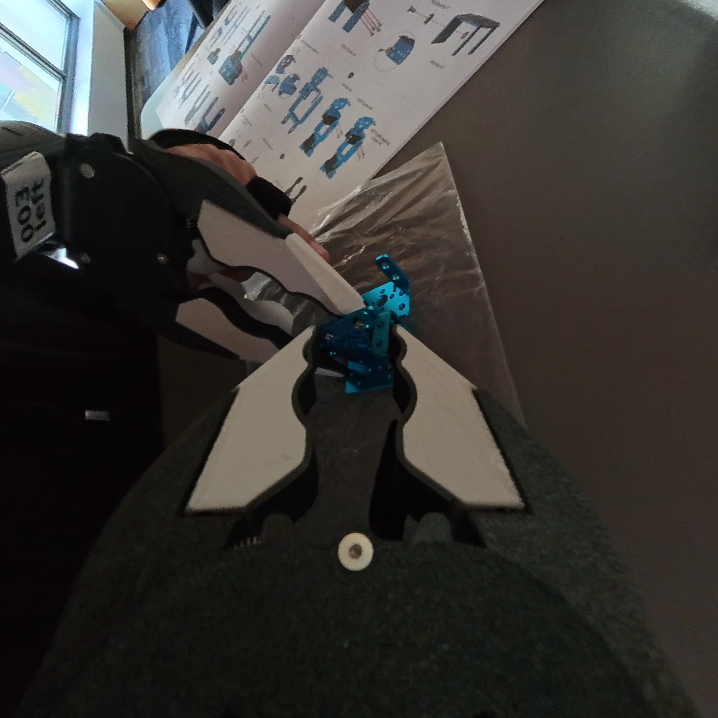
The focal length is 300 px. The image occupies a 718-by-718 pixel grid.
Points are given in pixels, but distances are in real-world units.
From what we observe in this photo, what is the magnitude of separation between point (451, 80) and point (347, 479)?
0.27 meters

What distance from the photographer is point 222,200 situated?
0.452 feet

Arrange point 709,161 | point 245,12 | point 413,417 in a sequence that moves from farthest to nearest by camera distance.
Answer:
point 245,12 > point 709,161 > point 413,417

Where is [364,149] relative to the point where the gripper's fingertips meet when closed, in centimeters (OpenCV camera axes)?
(0.5, -14.3, 7.6)

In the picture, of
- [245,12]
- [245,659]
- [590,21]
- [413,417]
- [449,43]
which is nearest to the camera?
[245,659]

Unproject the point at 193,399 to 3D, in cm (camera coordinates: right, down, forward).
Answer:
(-14.0, 3.4, 25.6)

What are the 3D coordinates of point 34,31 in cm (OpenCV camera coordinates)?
(-268.4, -270.8, 249.5)

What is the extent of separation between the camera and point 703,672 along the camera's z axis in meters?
0.10

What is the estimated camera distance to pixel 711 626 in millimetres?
103

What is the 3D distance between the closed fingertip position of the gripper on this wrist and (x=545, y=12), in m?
0.23

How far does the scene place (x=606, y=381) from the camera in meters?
0.13

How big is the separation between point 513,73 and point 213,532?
10.76 inches

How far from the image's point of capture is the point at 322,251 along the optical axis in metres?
0.17

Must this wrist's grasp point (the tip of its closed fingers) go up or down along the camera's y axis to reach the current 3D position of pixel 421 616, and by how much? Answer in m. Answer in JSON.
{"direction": "down", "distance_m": 0.053}

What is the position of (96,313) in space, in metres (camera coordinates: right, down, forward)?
(-0.224, -0.039, 0.257)

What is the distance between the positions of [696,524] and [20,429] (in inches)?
13.26

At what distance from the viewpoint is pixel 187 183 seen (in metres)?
0.14

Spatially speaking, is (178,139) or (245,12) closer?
(178,139)

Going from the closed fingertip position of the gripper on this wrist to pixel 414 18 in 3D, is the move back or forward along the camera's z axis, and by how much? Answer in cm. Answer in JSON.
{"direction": "forward", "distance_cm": 8.0}

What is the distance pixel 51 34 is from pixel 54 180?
14.801ft

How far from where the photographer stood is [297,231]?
16.5 cm

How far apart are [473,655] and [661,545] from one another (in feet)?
0.41

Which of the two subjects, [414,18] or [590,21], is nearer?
[590,21]

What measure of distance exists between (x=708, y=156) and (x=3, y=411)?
38.7cm

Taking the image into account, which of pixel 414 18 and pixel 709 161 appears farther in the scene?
pixel 414 18

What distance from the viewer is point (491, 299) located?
162mm

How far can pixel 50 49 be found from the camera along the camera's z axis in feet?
8.37
